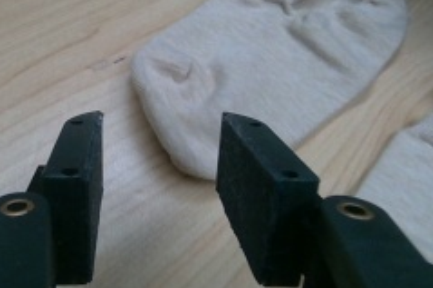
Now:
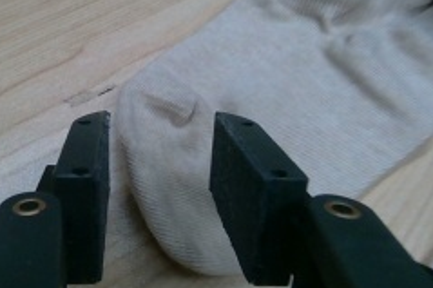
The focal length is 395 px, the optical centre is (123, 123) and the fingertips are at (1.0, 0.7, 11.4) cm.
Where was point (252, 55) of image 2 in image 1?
[232, 31]
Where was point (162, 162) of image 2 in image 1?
[169, 107]
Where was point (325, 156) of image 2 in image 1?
[291, 101]
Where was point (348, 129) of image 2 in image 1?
[307, 82]
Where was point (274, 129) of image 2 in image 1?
[252, 81]
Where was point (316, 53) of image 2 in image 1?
[280, 29]
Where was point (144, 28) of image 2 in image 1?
[146, 13]
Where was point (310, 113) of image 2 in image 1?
[278, 71]
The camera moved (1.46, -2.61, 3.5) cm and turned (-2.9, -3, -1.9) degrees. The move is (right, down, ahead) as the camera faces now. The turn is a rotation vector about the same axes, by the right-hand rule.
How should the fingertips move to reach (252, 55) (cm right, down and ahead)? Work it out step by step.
Same point in image 1: (232, 31)
Lens distortion: small
Without the rotation = (232, 31) rotated by (2.9, 3, 1.9) degrees = (260, 12)
Disparity in y = 12 - 55 = -43 px
Pixels from centre = 12 - 123 = -111 px
Depth = (focal length * move down - pixels from centre * move ahead) / disparity = (395 * (-2.61) - (-111) * 3.5) / (-43) = (-1030.95 - (-388.5)) / (-43) = -642.45 / (-43) = 14.9 cm
Right of the camera = (x - centre x) * depth / focal length = (252 - 123) * 14.9 / 395 = 4.9 cm
Down from the camera = (y - centre y) * depth / focal length = (55 - 123) * 14.9 / 395 = -2.6 cm
From the fingertips = (right, down, depth) - fingertips = (4.9, -2.6, 14.9) - (1.0, 0.7, 11.4) = (3.9, -3.3, 3.5) cm
If I closed now, would that point be between the fingertips? no
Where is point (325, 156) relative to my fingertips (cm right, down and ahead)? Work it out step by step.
Same point in image 1: (291, 101)
Lens distortion: small
Without the rotation = (291, 101) rotated by (2.9, 3, 1.9) degrees = (318, 86)
Disparity in y = 86 - 156 = -70 px
Pixels from centre = 86 - 123 = -37 px
Depth = (focal length * move down - pixels from centre * move ahead) / disparity = (395 * (-2.61) - (-37) * 3.5) / (-70) = (-1030.95 - (-129.5)) / (-70) = -901.45 / (-70) = 12.9 cm
Right of the camera = (x - centre x) * depth / focal length = (325 - 123) * 12.9 / 395 = 6.6 cm
Down from the camera = (y - centre y) * depth / focal length = (156 - 123) * 12.9 / 395 = 1.1 cm
From the fingertips = (right, down, depth) - fingertips = (6.6, 1.1, 12.9) - (1.0, 0.7, 11.4) = (5.6, 0.4, 1.5) cm
If I closed now, would that point be between the fingertips? no
